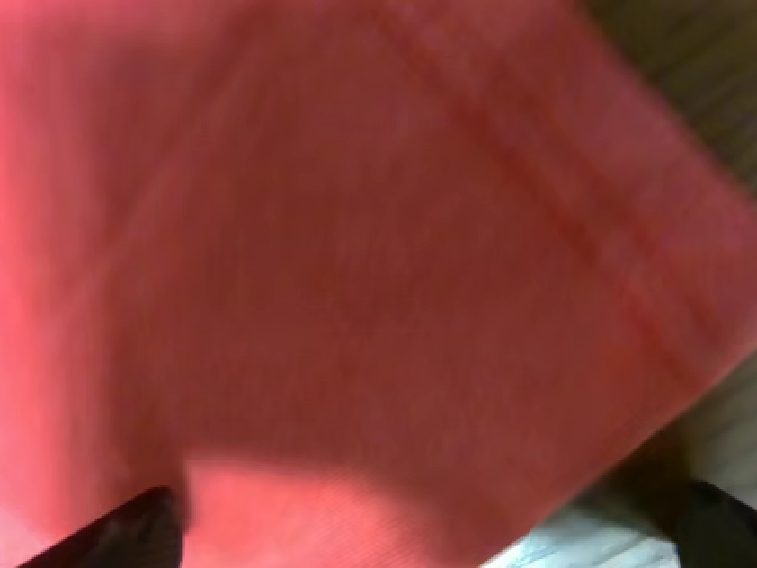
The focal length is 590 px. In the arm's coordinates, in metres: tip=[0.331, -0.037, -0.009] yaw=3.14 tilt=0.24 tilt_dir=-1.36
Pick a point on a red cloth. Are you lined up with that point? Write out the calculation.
Red cloth: at (315, 259)
Where the gripper would land: (424, 523)
Error right in the picture ≈ -0.017 m
Error up in the picture ≈ 0.045 m
Picture right, in the arm's axes = (cos(yaw), sin(yaw)) = (cos(3.14), sin(3.14)) = (-1.000, 0.002)
Picture up, in the arm's axes = (-sin(yaw), cos(yaw)) = (-0.002, -1.000)
Move = error right · picture right + error up · picture up = -0.017 · (-1.000, 0.002) + 0.045 · (-0.002, -1.000) = (0.017, -0.045) m
Goal = tip + move = (0.331, -0.037) + (0.017, -0.045) = (0.348, -0.082) m
Distance to move = √(0.017² + (-0.045)²) = 0.048 m
Lined up (within 0.02 m)? 0.048 ≥ 0.02, so no
